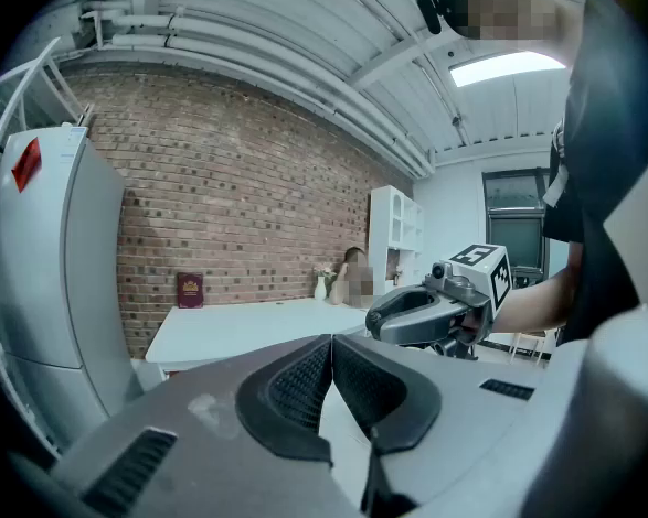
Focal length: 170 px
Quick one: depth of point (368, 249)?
about 6.2 feet
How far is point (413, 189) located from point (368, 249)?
about 5.6 feet
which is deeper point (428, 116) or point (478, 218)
point (478, 218)
